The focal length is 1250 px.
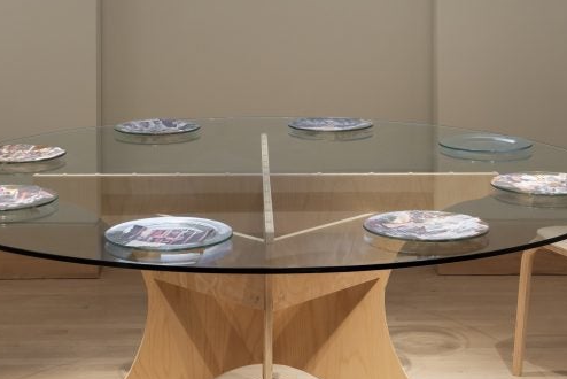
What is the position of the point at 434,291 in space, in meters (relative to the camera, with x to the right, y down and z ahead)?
(0.55, 0.37, 4.61)

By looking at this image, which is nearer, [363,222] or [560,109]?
[363,222]

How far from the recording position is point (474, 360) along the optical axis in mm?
3770

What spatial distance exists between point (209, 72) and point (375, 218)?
270cm

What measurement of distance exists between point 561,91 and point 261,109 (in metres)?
1.16

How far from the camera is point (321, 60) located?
4.90 meters

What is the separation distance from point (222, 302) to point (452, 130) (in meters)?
0.93

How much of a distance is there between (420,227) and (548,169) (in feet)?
2.34

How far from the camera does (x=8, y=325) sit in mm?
4135

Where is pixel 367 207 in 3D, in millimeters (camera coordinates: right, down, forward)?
(164, 35, 2439)

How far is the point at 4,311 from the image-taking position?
4302 millimetres

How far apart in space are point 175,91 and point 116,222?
103 inches

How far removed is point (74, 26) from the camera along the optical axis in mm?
4706

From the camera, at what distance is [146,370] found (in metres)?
2.94

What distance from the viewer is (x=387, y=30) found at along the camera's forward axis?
193 inches

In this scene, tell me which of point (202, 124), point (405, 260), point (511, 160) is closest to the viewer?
point (405, 260)

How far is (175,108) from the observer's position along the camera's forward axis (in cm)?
491

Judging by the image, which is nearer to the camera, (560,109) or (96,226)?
(96,226)

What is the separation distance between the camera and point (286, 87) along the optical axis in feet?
16.1

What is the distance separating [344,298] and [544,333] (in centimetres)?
136

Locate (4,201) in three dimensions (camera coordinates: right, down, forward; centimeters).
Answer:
(-54, 2, 241)

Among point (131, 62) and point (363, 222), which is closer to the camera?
point (363, 222)

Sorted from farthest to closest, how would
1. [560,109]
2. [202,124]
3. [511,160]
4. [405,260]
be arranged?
[560,109], [202,124], [511,160], [405,260]
